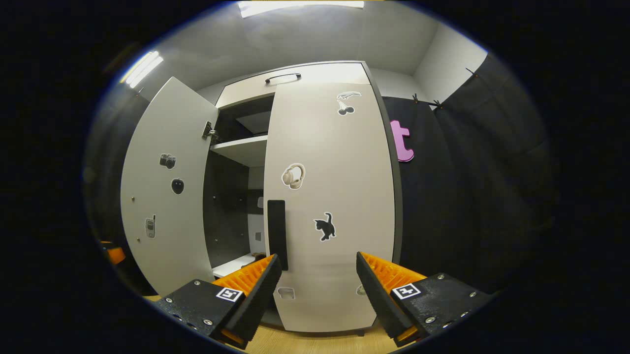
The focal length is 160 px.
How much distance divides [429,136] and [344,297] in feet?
3.18

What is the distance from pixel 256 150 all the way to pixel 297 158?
192mm

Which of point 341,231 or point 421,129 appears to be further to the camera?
point 421,129

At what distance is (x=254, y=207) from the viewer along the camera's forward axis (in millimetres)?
597

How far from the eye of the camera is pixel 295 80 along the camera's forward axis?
0.37 m

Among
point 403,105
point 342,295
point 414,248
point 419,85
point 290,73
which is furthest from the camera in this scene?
point 419,85

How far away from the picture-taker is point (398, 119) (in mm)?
800

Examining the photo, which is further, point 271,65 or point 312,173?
point 271,65

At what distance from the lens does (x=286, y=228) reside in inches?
11.13

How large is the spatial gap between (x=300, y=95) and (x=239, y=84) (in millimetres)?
272

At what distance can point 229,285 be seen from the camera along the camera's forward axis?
7.5 cm

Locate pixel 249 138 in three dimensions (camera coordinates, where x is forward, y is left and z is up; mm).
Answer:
(371, 173, 124)

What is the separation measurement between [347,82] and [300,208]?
382 mm

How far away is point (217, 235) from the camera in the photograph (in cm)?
40.4

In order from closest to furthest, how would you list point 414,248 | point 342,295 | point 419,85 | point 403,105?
point 342,295 → point 414,248 → point 403,105 → point 419,85

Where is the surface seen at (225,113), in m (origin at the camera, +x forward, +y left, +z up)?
(0.428, 0.309, 0.260)

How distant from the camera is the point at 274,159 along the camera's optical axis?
0.32m

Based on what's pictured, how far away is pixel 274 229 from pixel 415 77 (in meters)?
2.49

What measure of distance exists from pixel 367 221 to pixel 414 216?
23.78 inches

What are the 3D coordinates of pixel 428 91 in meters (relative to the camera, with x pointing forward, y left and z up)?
(1.194, -1.338, 1.197)

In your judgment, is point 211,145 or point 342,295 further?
point 211,145

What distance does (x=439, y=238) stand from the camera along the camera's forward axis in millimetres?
586

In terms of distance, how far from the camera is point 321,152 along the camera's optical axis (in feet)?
0.99
